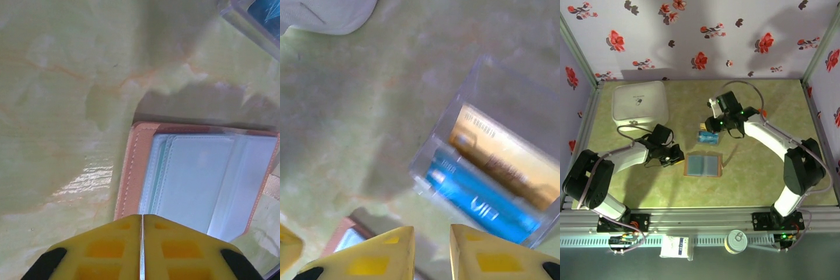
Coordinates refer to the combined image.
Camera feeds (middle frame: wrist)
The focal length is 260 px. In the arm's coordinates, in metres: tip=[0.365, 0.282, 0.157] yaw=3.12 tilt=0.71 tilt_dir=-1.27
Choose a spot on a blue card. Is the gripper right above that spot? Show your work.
Blue card: at (478, 206)
Where the gripper would land: (471, 215)
Gap right in the image ≈ 0.007 m
Gap up in the image ≈ 0.007 m
Image right, in the arm's axes = (cos(yaw), sin(yaw)) = (cos(3.12), sin(3.12)) = (-1.000, 0.022)
Image up, in the arm's axes = (-sin(yaw), cos(yaw)) = (-0.022, -1.000)
Move = gap right × image right + gap up × image up = 0.007 × (-1.000, 0.022) + 0.007 × (-0.022, -1.000) = (-0.007, -0.007) m
Target = tip + move = (0.365, 0.282) + (-0.007, -0.007) = (0.358, 0.275) m
Length of the move = √((-0.007)² + (-0.007)²) = 0.010 m
Lined up (within 0.02 m)? 0.010 < 0.02, so yes
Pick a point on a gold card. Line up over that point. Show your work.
Gold card: at (505, 160)
Where the gripper would land: (471, 215)
Gap right in the image ≈ 0.029 m
Gap up in the image ≈ 0.039 m
Image right, in the arm's axes = (cos(yaw), sin(yaw)) = (cos(3.12), sin(3.12)) = (-1.000, 0.022)
Image up, in the arm's axes = (-sin(yaw), cos(yaw)) = (-0.022, -1.000)
Move = gap right × image right + gap up × image up = 0.029 × (-1.000, 0.022) + 0.039 × (-0.022, -1.000) = (-0.030, -0.038) m
Target = tip + move = (0.365, 0.282) + (-0.030, -0.038) = (0.335, 0.244) m
Length of the move = √((-0.030)² + (-0.038)²) = 0.048 m
Already lined up (within 0.02 m)? 0.048 ≥ 0.02, so no
